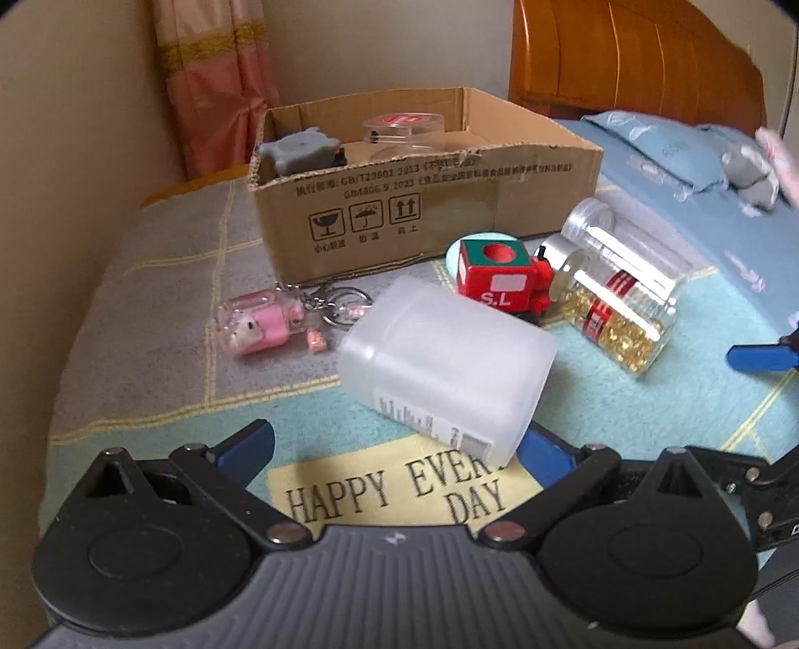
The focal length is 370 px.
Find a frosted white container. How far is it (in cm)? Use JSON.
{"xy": [439, 361], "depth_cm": 14.6}
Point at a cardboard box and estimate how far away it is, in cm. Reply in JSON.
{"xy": [512, 172], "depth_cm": 22.1}
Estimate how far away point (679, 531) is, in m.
0.048
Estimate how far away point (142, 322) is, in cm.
22.2
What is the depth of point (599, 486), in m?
0.075
